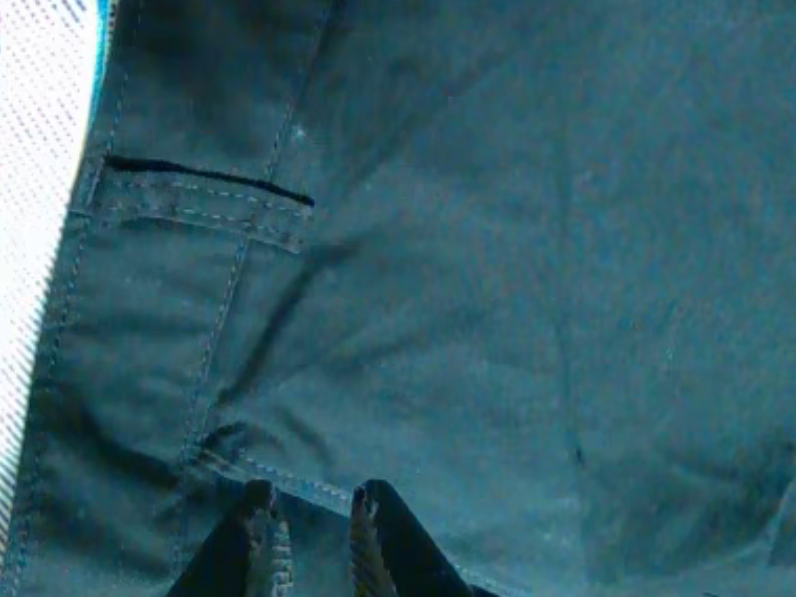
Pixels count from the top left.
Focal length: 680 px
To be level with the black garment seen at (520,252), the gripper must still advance 93mm.
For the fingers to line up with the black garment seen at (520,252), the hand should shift 54mm to the right.
